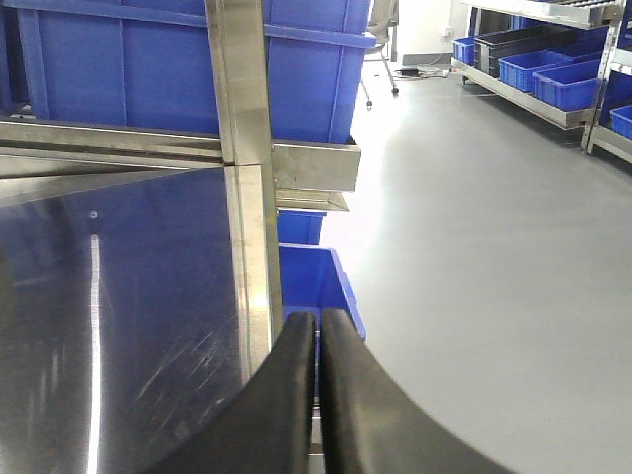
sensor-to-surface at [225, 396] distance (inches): 12
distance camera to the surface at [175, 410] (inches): 12
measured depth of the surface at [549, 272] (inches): 70
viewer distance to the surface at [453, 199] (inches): 92
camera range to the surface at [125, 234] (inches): 19
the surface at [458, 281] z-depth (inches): 69
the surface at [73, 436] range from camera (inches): 11
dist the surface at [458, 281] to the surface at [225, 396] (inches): 61
